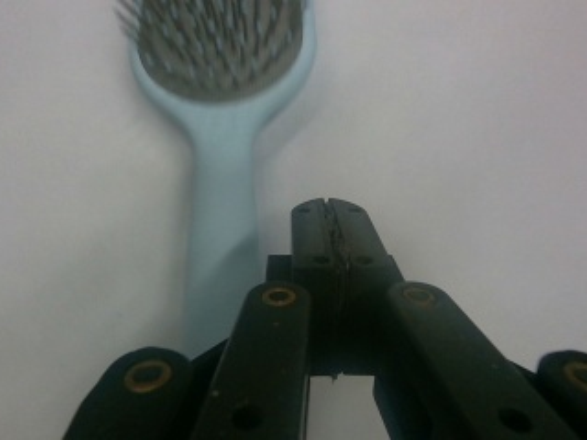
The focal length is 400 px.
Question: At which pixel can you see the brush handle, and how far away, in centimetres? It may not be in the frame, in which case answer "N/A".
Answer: (221, 230), 11.1cm

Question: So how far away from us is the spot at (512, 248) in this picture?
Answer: 15.3cm.

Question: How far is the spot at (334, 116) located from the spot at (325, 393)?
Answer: 10.7cm.

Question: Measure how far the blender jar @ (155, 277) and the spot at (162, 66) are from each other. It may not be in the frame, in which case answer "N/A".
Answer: N/A

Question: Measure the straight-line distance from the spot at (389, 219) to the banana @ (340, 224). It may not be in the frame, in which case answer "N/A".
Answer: N/A

